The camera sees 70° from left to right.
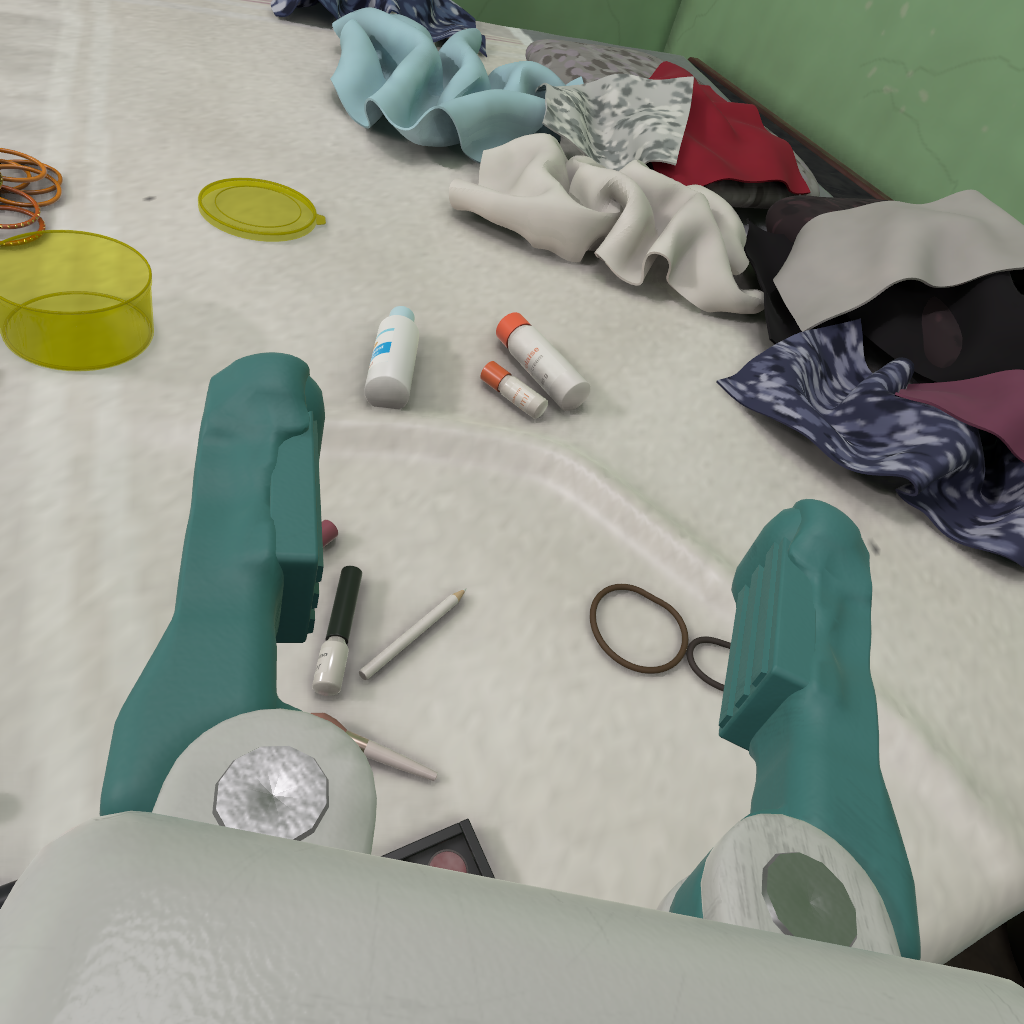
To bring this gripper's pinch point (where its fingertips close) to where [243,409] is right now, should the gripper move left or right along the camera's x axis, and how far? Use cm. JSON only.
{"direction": "left", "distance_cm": 4.2}

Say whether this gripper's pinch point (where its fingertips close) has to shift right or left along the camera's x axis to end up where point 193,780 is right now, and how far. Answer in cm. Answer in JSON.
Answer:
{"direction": "left", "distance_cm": 3.2}

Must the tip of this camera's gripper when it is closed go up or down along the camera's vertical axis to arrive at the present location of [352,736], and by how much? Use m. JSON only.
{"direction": "down", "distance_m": 0.134}

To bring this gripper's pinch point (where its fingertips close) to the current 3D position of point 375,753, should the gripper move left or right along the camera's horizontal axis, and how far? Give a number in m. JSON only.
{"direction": "left", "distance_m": 0.084}

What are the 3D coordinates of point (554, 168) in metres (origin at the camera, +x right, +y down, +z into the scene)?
(0.055, -0.444, 0.947)

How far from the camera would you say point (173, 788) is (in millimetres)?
61

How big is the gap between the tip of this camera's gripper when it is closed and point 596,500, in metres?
0.496

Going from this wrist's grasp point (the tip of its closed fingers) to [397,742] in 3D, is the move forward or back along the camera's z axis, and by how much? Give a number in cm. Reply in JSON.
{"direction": "forward", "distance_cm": 31.6}

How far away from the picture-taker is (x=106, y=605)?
1.478ft

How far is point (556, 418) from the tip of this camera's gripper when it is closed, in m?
0.573

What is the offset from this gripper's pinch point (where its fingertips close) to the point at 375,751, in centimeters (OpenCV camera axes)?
(-8.4, 14.3, 29.8)

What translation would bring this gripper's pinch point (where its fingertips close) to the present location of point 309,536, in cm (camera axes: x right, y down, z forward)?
(-2.9, 0.8, -3.6)

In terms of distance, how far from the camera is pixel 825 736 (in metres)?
0.088

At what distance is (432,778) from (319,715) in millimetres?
75

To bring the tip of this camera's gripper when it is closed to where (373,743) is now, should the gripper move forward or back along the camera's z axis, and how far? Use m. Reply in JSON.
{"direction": "forward", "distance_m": 0.301}

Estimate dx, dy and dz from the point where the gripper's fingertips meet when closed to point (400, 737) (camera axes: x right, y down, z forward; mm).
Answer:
(-73, 141, 319)

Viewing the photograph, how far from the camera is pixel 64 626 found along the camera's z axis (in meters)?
0.435

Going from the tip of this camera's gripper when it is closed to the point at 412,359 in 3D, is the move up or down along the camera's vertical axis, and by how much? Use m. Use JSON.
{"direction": "up", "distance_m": 0.129}
